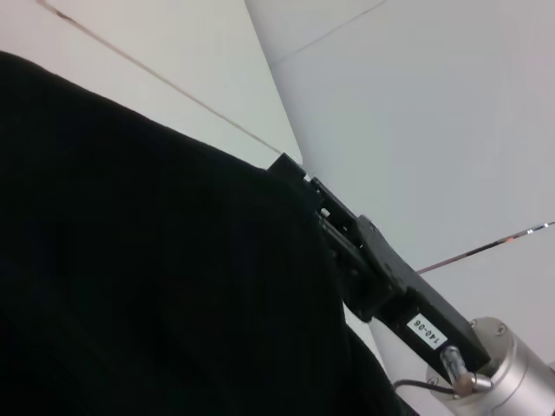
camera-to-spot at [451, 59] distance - 26.2 inches.
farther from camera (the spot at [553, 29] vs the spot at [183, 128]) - The spot at [553, 29].
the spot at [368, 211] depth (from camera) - 27.2 inches.
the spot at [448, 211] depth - 25.7 inches.
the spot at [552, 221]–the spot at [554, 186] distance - 1.6 inches.
